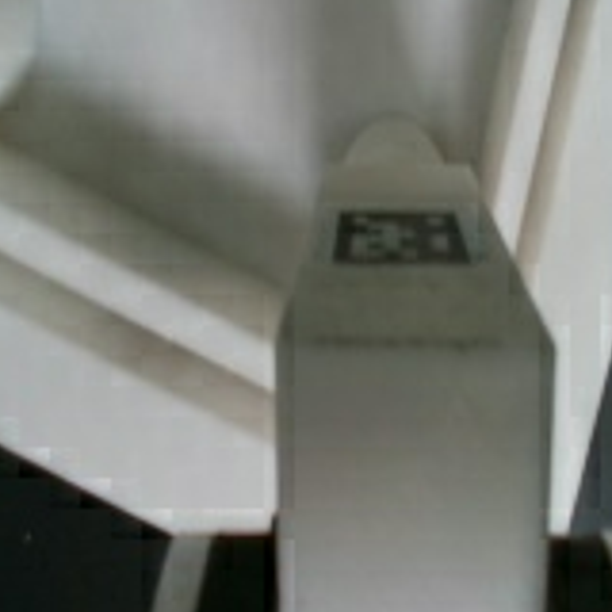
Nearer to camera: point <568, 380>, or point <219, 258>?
It looks like point <568, 380> is nearer.
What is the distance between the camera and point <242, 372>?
I'd say 14.4 cm.
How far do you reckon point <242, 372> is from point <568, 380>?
About 7.6 cm apart.
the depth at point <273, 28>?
Roughly 15.5 cm.
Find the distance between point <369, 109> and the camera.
That's 15.5 cm.
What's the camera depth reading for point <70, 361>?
Maybe 14.8 cm.
